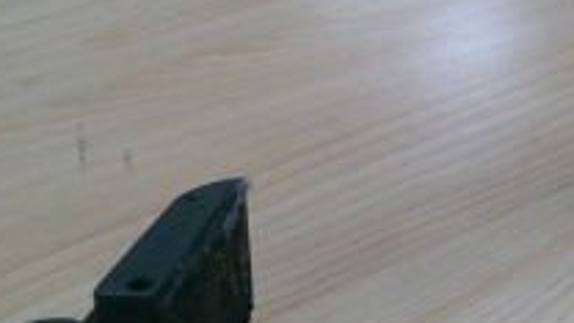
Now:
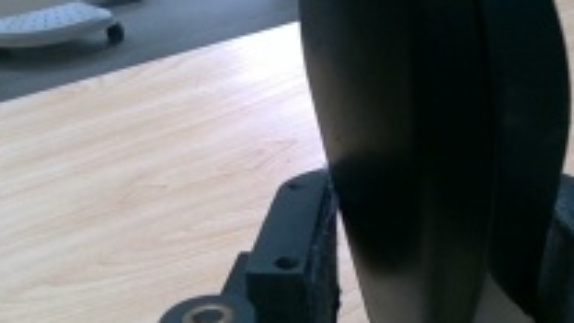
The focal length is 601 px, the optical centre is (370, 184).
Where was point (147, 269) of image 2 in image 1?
[317, 42]
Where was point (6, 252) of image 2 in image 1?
[173, 27]
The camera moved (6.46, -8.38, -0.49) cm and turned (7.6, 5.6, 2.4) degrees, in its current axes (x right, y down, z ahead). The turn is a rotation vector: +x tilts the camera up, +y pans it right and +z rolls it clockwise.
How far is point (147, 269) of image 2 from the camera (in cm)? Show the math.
Match in image 1: (317, 42)
Lens distortion: small
Corrected for the turn = (317, 42) rotated by (-7.6, -5.6, -2.4) degrees = (255, 126)
Parallax in y = 126 - 269 = -143 px
Pixels from centre = 126 - 184 = -58 px
Depth = (focal length * move down - pixels from centre * move ahead) / parallax = (601 * (-8.38) - (-58) * (-0.49)) / (-143) = (-5036.38 - 28.42) / (-143) = -5064.8 / (-143) = 35.4 cm
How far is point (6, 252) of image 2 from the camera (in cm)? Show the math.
Match in image 1: (173, 27)
Lens distortion: small
Corrected for the turn = (173, 27) rotated by (-7.6, -5.6, -2.4) degrees = (106, 115)
Parallax in y = 115 - 252 = -137 px
Pixels from centre = 115 - 184 = -69 px
Depth = (focal length * move down - pixels from centre * move ahead) / parallax = (601 * (-8.38) - (-69) * (-0.49)) / (-137) = (-5036.38 - 33.81) / (-137) = -5070.19 / (-137) = 37.0 cm
